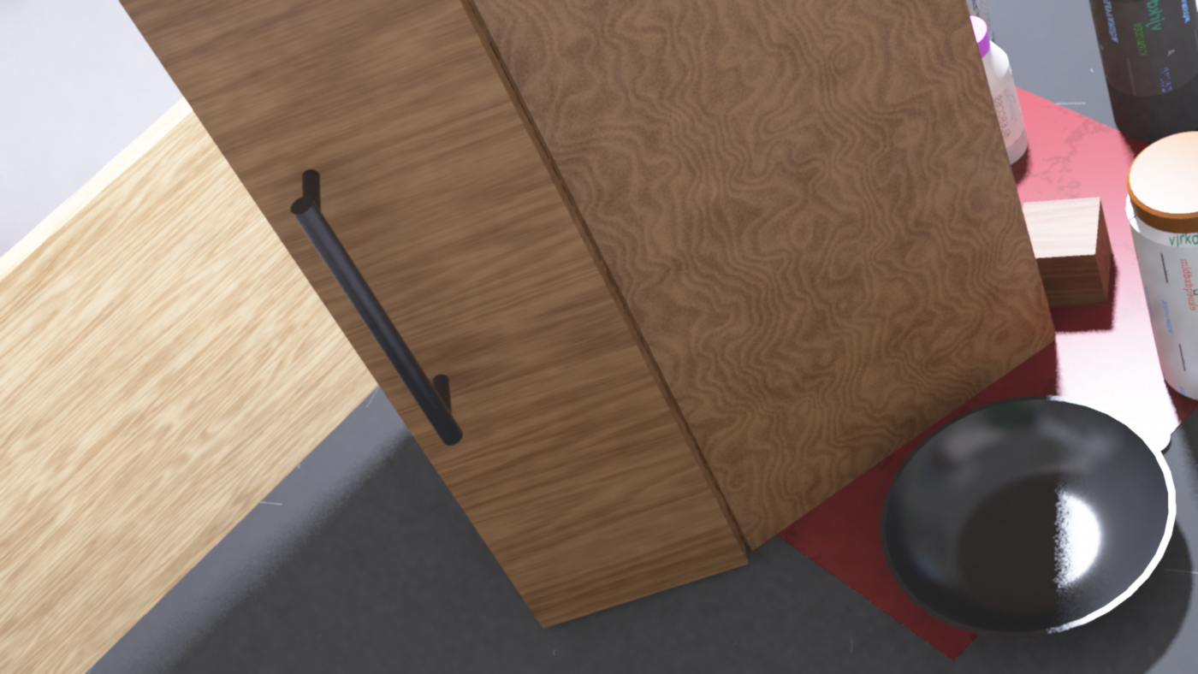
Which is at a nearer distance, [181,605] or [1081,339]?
[1081,339]

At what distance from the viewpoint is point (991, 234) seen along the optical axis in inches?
41.02

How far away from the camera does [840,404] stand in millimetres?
1061

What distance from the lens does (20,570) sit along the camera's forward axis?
1413mm

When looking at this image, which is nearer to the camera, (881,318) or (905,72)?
(905,72)

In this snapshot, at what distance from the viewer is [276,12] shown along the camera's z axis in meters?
0.786

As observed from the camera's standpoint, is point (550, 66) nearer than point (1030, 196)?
Yes

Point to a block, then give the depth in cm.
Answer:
(1070, 250), 110.0 cm

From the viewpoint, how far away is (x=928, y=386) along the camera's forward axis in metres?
1.088

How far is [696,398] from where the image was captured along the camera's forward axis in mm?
1004

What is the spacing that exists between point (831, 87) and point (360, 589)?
17.90 inches

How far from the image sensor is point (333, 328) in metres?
1.530

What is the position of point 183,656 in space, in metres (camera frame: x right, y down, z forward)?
(-0.258, 0.199, 1.195)

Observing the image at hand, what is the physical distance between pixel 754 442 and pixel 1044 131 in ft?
1.093

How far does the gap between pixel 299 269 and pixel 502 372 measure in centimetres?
56.6

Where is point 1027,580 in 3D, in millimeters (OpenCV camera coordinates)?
(227, 129, 1017)

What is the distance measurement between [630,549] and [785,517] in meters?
0.095

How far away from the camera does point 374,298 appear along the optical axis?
0.864m
